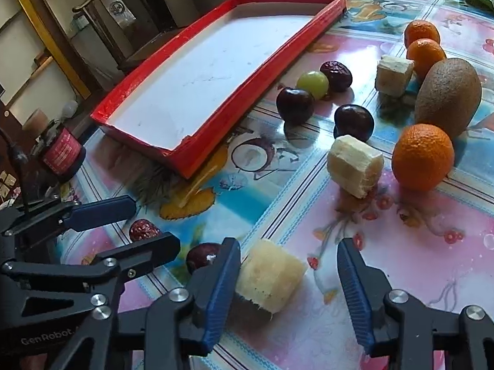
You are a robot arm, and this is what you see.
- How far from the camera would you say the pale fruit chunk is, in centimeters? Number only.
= 10.7
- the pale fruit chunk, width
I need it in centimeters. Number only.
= 2.7
